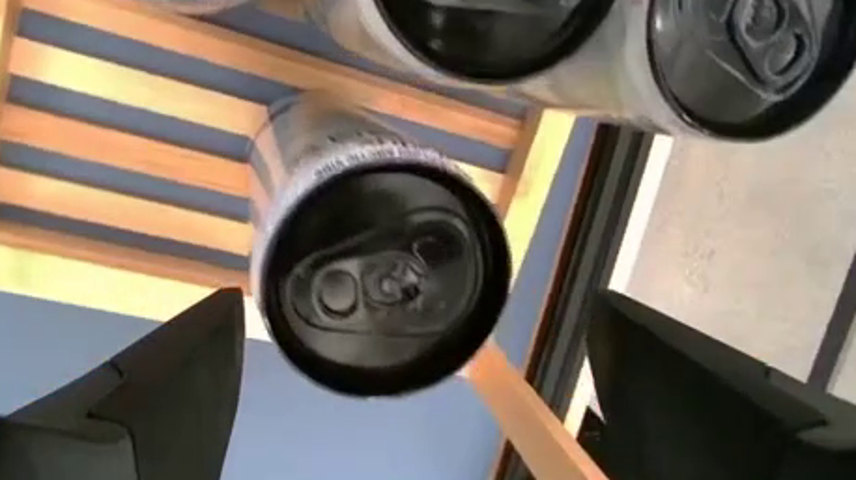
From the wrist camera view, how far is the black-topped can near (x=385, y=271) from the fingertips? 1.4 centimeters
